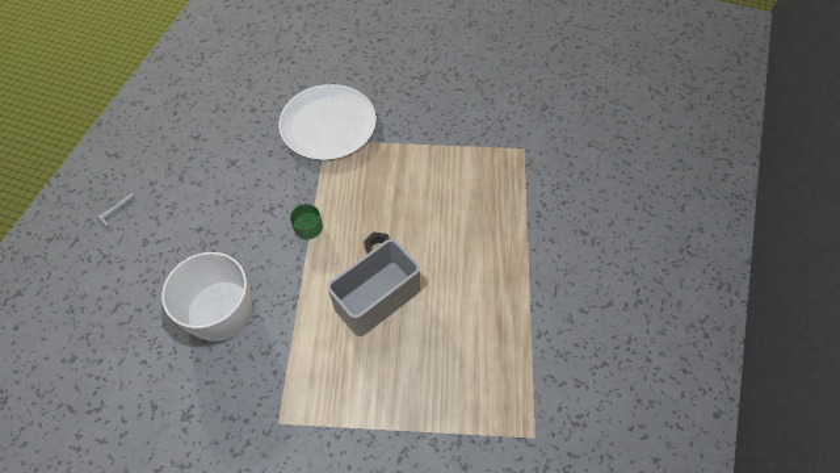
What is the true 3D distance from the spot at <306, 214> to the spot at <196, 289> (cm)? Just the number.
19.6

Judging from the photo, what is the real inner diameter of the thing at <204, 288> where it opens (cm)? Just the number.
10.5

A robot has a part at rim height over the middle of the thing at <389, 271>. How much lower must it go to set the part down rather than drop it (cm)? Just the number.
6.5

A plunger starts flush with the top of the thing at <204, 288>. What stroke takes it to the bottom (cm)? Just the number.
7.2

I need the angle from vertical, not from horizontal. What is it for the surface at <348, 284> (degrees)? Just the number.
1

